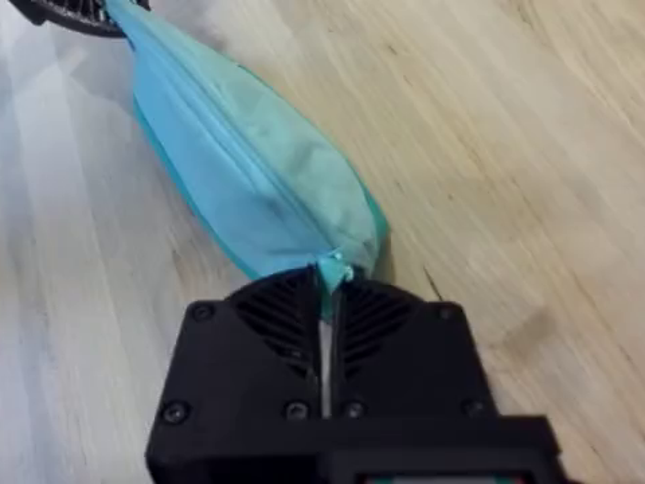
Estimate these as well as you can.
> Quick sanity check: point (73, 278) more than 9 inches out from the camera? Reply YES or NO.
YES
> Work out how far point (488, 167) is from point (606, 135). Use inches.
2.6
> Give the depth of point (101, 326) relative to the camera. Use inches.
12.1
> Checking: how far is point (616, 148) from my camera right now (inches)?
10.8
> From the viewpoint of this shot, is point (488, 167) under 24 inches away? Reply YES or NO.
YES
